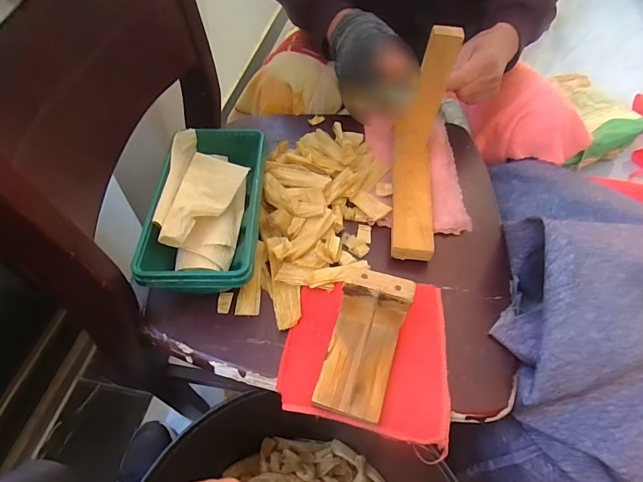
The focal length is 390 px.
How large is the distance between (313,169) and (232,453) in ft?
1.335

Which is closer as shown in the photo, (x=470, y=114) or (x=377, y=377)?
(x=377, y=377)

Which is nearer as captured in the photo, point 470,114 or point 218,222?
point 218,222

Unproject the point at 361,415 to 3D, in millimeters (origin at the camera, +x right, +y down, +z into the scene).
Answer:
(34, 148, 329)

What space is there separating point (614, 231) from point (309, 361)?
38.9 cm

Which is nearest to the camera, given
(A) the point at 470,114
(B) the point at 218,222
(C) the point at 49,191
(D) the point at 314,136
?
(C) the point at 49,191

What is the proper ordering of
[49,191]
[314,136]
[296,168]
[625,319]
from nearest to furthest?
[49,191]
[625,319]
[296,168]
[314,136]

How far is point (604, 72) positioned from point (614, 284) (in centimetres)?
160.4

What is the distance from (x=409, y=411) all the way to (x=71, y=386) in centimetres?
70.1

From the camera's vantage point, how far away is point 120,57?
0.387m

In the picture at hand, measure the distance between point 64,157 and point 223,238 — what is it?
164 mm

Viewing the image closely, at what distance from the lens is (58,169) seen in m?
0.300

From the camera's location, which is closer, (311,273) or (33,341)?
(311,273)

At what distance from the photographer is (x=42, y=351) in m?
0.712

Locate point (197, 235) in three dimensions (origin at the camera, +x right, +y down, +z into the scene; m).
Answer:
(-0.134, -0.006, 0.418)

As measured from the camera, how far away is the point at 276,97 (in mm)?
617

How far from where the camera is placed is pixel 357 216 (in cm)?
47.5

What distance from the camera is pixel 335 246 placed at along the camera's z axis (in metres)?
0.437

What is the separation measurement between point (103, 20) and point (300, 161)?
0.250 metres

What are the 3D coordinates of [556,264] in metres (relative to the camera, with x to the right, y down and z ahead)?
(0.212, 0.021, 0.349)

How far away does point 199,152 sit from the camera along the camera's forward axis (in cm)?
47.8

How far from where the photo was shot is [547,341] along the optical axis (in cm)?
33.9

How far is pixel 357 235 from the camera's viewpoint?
46.2 cm
